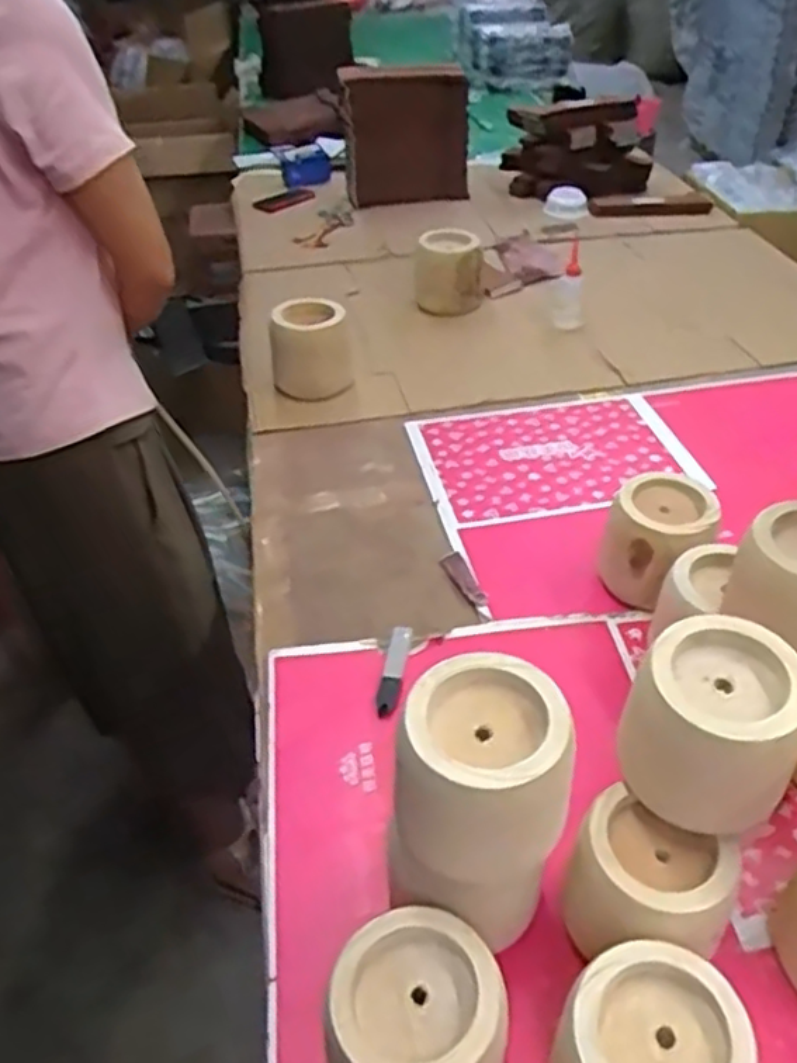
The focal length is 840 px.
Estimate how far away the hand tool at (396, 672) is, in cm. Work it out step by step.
Edges: (403, 626), (382, 718)
Actual size across the view ≈ 11.0 cm
Apparent size = √((403 - 382)² + (718 - 626)²) = 94 px
Depth = focal length · actual size / apparent size = 840 · 11.0 / 94 = 98.3 cm
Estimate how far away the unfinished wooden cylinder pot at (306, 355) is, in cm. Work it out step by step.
Edges: (310, 297), (310, 402)
Actual size across the view ≈ 18.0 cm
Apparent size = 402 - 297 = 105 px
Depth = focal length · actual size / apparent size = 840 · 18.0 / 105 = 144.0 cm
